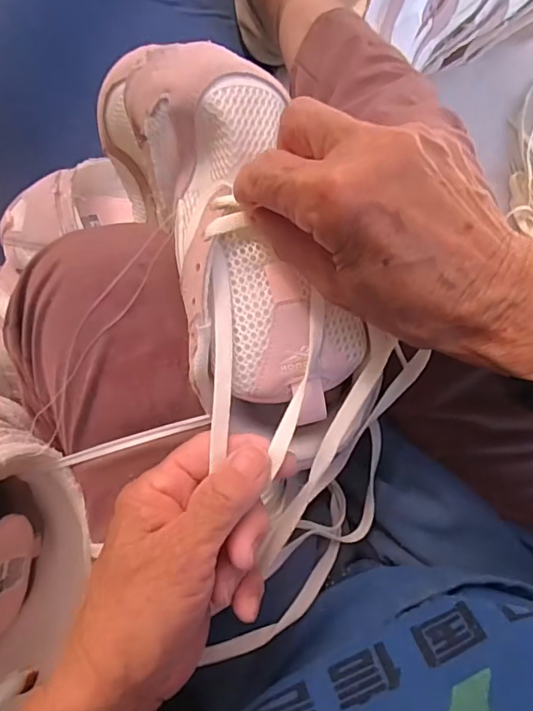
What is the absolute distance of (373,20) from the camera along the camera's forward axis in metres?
0.467

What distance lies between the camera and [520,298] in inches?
6.95

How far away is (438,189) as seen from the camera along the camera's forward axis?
0.175 meters

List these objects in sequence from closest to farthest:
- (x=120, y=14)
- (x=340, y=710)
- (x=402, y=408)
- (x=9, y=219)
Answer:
(x=340, y=710), (x=402, y=408), (x=9, y=219), (x=120, y=14)

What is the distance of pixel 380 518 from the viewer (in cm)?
31.0

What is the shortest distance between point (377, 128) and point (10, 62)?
1.805 ft

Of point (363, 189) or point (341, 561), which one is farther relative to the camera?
point (341, 561)

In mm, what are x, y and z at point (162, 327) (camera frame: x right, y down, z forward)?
(-56, -15, 272)

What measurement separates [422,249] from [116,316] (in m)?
0.164

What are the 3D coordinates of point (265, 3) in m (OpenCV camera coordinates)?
(-0.001, -0.353, 0.506)

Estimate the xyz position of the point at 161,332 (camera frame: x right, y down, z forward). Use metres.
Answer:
(-0.057, -0.012, 0.272)

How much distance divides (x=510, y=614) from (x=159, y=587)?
15.3 centimetres

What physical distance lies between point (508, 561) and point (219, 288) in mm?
220

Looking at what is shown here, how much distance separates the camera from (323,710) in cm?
22.0

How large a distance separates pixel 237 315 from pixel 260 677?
18.6 cm

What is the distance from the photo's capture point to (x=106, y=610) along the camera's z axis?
187 millimetres

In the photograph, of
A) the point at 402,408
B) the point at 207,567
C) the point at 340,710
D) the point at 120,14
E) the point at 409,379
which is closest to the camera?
the point at 207,567

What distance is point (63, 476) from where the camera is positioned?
0.956 ft

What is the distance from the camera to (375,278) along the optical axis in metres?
0.180

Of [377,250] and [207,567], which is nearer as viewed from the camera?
[377,250]

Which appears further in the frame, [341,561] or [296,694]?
[341,561]

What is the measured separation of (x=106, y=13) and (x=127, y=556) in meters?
0.617

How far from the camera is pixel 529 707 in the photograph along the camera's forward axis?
0.629 ft
